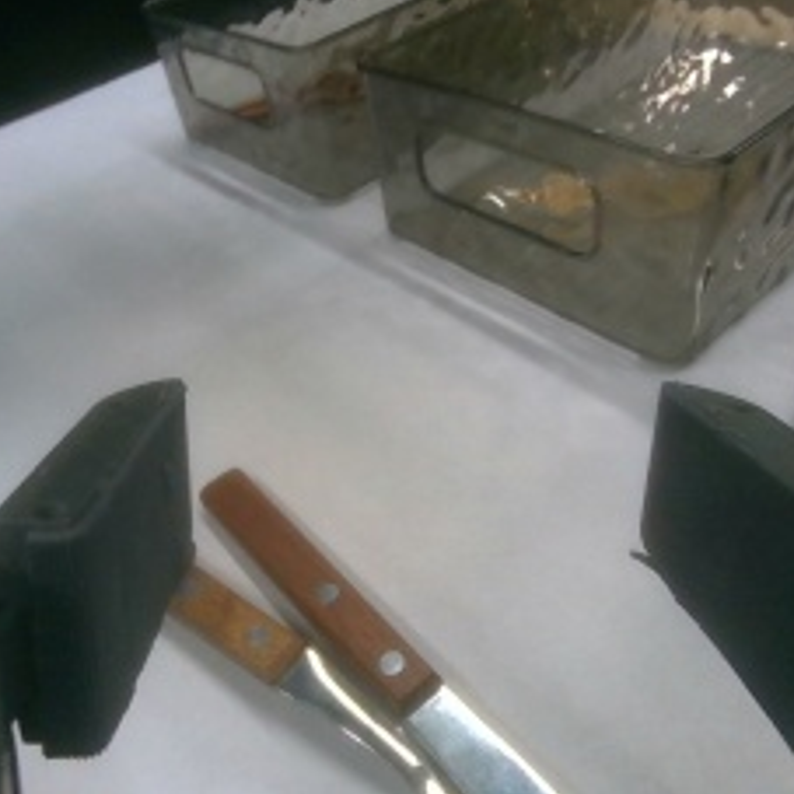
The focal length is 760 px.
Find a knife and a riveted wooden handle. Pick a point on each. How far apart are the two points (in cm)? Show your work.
Knife: pixel (438, 722), depth ≈ 17.1 cm
Riveted wooden handle: pixel (372, 648), depth ≈ 18.2 cm
Gap across the image ≈ 1.9 cm
Depth gap = 18.2 - 17.1 = 1.1 cm
Distance = √(gap across the image² + depth gap²) = √(1.9² + 1.1²) = 2.2 cm
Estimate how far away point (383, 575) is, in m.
0.21
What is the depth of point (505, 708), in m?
0.18
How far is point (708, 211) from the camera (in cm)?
21.2
